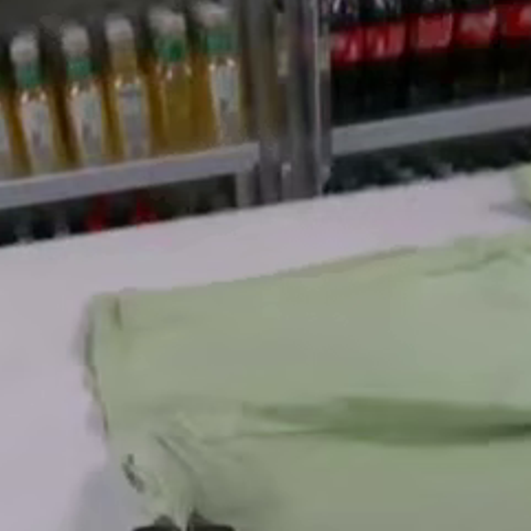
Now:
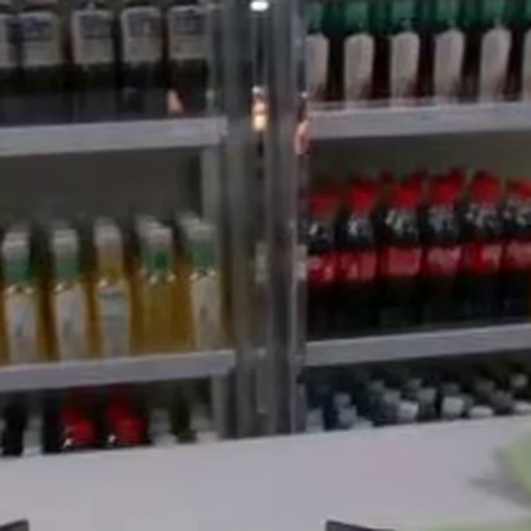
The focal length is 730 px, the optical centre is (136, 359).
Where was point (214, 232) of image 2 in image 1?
[230, 17]
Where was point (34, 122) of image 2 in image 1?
out of view
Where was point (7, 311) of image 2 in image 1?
[23, 120]
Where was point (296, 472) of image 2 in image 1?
[320, 231]
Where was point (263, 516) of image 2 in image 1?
[288, 269]
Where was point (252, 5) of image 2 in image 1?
out of view
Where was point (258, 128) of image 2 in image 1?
out of view
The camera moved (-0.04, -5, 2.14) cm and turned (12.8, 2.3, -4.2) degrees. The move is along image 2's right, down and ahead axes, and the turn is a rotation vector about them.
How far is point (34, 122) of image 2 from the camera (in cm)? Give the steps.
Match in image 1: out of view, so can't triangulate
Depth by eye ≈ 111.0 cm
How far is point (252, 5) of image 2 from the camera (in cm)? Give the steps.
Match in image 1: out of view, so can't triangulate
Depth by eye ≈ 98.3 cm
